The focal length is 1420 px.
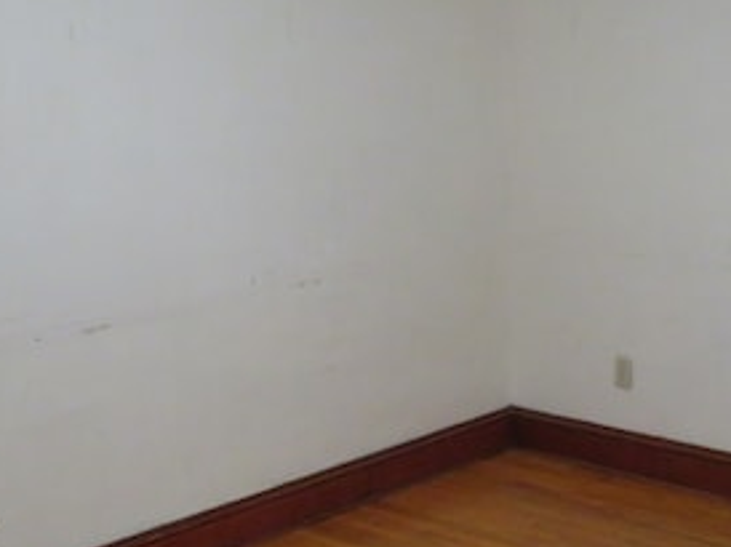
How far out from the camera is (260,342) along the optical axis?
4.23 metres

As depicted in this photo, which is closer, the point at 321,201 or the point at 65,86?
the point at 65,86

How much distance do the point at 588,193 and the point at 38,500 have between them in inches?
80.4

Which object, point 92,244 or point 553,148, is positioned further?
point 553,148

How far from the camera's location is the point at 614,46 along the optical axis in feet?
14.9

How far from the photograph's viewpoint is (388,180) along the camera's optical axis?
456cm

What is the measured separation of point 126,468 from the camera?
3.95 metres

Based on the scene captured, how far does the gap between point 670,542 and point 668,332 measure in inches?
29.9

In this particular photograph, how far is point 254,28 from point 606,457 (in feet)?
6.15

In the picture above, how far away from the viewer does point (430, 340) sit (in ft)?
15.7

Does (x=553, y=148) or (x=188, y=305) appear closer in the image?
(x=188, y=305)

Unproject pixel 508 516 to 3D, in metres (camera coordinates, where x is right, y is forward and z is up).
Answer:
(0.44, 4.39, -0.76)

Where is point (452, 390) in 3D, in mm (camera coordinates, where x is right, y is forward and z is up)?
(300, 4876, -405)

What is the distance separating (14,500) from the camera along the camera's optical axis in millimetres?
3717

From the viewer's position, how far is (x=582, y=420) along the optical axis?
192 inches

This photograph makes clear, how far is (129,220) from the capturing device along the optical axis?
12.7 feet

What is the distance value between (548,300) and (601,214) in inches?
15.3

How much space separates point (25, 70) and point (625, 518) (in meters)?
2.19

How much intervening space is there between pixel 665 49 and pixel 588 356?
1090 millimetres

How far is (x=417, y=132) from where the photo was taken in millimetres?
4629

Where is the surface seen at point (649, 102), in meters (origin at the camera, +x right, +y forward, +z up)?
(0.91, 4.47, 0.55)
